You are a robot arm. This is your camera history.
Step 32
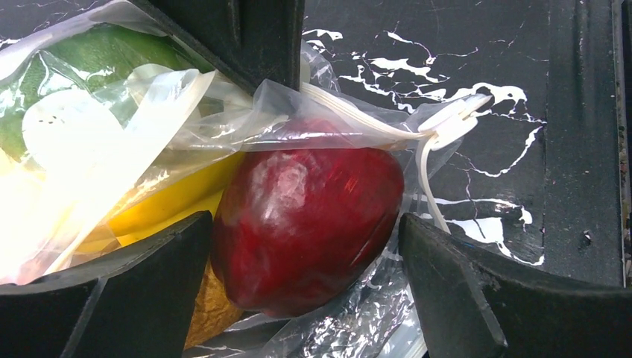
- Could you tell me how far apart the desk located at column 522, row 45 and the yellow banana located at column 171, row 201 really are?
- 21.4 cm
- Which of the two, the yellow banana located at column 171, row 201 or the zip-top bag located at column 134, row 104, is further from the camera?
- the yellow banana
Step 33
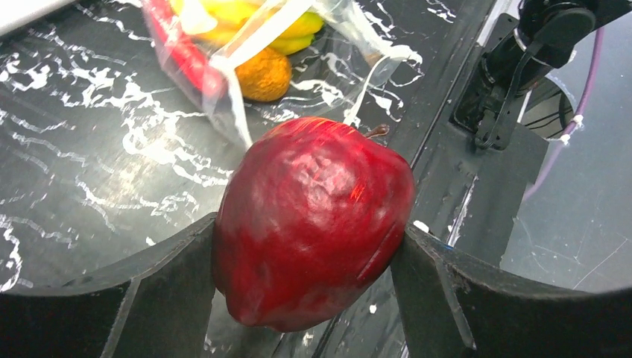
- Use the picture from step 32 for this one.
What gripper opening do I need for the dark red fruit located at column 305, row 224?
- 6.9 cm
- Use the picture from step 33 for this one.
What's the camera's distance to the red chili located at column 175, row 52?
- 29.2 cm
